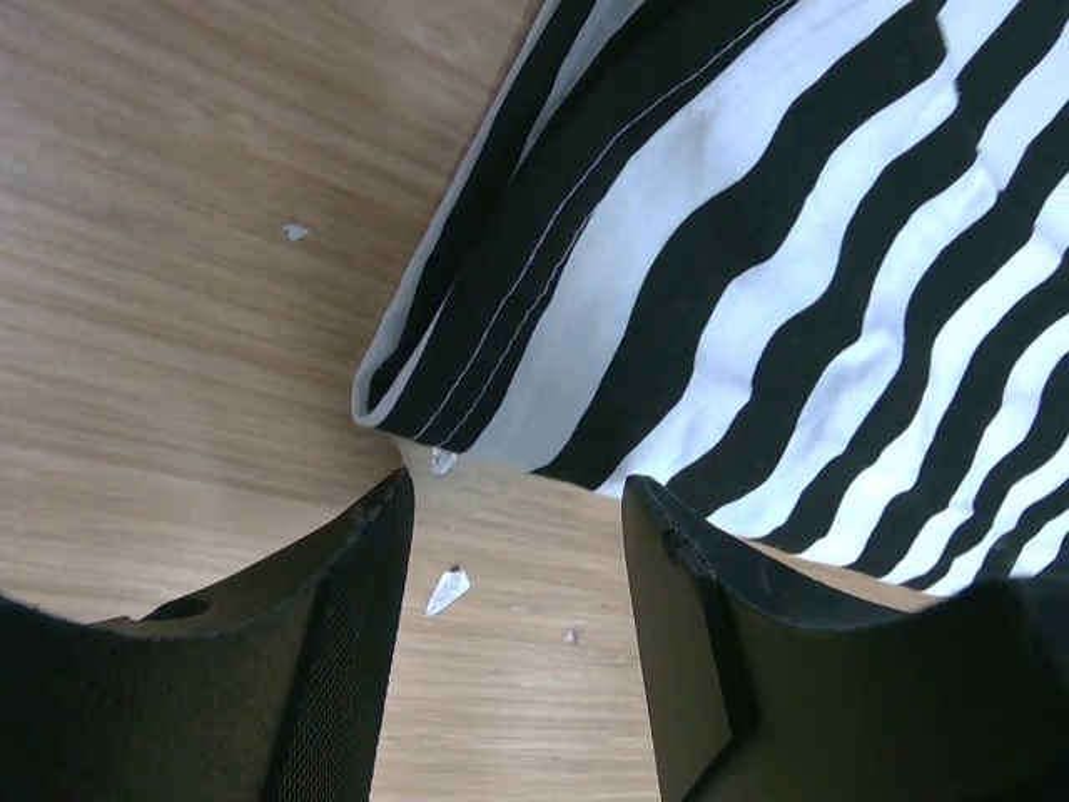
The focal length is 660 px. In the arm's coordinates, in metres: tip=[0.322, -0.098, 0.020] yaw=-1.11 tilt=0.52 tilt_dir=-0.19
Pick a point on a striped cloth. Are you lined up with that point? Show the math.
Striped cloth: at (740, 259)
Going straight down, the gripper lands at: (519, 481)
Offset right in the image ≈ 0.051 m
Offset up in the image ≈ 0.047 m
Image right, in the arm's axes = (cos(yaw), sin(yaw)) = (cos(-1.11), sin(-1.11)) = (0.445, -0.896)
Image up, in the arm's axes = (-sin(yaw), cos(yaw)) = (0.896, 0.445)
Move = offset right * image right + offset up * image up = 0.051 * (0.445, -0.896) + 0.047 * (0.896, 0.445) = (0.065, -0.025) m
Goal = tip + move = (0.322, -0.098) + (0.065, -0.025) = (0.387, -0.123) m
Length of the move = sqrt(0.065^2 + (-0.025)^2) = 0.070 m
Lined up (within 0.02 m)? 0.070 >= 0.02, so no
